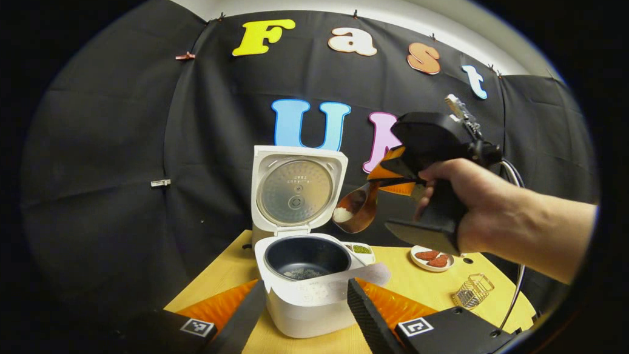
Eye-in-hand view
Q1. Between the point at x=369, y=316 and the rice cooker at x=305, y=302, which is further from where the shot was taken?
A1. rice cooker at x=305, y=302

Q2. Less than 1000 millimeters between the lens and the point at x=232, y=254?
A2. yes

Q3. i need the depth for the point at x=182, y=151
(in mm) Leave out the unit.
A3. 735

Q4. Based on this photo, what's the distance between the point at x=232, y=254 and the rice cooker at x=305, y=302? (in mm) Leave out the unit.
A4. 488

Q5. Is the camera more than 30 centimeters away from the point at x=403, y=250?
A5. yes

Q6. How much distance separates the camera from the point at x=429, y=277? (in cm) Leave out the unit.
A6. 50.6

